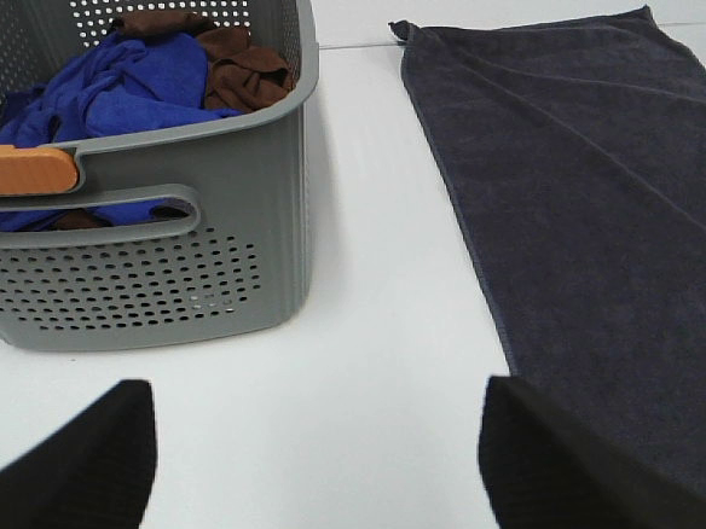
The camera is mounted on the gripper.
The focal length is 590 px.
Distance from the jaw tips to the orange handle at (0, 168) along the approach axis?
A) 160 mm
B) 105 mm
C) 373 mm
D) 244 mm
A
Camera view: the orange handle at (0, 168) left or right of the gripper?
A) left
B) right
A
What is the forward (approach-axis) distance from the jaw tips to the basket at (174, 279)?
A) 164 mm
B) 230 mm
B
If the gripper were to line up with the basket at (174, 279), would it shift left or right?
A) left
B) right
A
